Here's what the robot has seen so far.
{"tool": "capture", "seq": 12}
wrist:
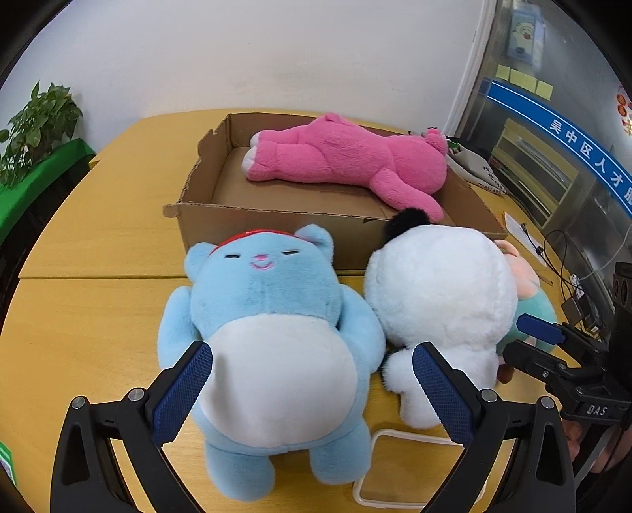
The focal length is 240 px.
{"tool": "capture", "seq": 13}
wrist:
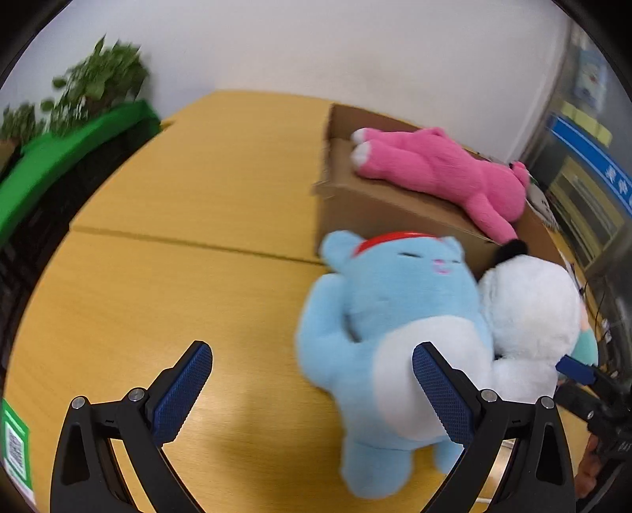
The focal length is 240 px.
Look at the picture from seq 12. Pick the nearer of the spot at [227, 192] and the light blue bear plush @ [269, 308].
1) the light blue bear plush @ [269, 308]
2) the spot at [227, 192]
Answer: 1
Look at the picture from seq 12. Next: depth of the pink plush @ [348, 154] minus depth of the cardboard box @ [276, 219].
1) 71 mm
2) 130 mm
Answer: 2
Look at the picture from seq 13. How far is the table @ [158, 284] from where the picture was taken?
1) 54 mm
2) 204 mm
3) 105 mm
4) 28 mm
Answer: 2
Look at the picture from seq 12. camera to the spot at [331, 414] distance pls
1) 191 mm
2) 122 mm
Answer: 2
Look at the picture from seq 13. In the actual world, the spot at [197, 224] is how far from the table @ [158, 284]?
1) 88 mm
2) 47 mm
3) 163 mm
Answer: 1
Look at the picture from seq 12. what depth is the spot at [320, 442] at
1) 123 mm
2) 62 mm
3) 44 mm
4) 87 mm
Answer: 1
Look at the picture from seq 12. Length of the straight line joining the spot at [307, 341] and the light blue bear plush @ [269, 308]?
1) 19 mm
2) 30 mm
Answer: 2
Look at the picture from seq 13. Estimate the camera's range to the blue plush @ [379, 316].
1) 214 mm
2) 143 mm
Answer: 2
